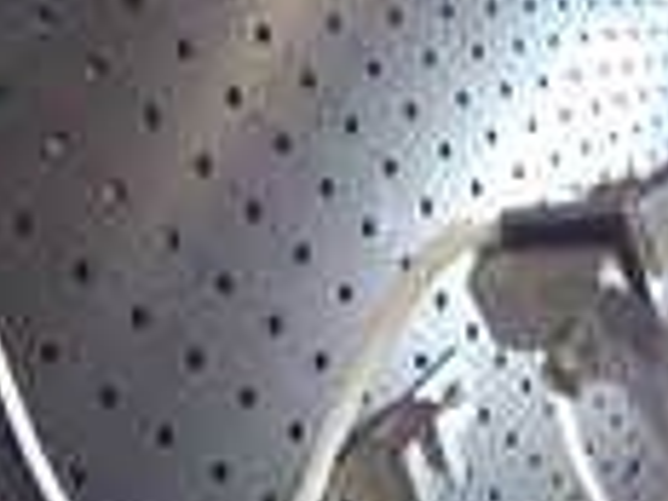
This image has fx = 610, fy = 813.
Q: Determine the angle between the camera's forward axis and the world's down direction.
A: 32°.
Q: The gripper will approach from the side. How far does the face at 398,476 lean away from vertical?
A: 1°.
